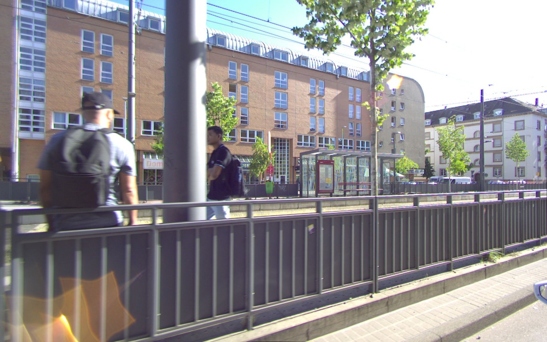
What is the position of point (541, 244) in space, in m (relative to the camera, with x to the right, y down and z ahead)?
(4.75, 1.23, 5.00)

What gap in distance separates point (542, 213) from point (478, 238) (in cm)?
244

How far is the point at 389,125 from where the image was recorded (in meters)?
49.5

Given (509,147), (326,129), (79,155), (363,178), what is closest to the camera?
(79,155)

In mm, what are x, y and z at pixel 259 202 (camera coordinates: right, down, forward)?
(-127, 221, 2222)

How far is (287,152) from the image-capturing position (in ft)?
137

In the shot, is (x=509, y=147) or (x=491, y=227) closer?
(x=491, y=227)

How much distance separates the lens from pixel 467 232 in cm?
388

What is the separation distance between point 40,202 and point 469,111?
84490 millimetres

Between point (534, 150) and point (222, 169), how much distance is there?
262 ft

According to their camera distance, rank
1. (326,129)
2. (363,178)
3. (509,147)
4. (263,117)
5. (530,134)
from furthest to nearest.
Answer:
(530,134), (326,129), (263,117), (509,147), (363,178)

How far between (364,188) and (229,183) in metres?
18.0

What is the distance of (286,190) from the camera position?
56.0 feet

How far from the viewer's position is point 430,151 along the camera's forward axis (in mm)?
74111

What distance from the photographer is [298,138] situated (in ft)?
146

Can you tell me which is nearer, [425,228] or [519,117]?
[425,228]

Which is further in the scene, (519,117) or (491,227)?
(519,117)

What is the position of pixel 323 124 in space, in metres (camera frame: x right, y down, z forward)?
(7.36, -7.20, 43.09)

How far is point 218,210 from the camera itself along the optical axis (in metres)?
3.20

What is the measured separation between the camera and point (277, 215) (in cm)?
954

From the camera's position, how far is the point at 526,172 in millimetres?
58752

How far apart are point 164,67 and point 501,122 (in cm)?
7927

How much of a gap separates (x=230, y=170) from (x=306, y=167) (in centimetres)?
1358
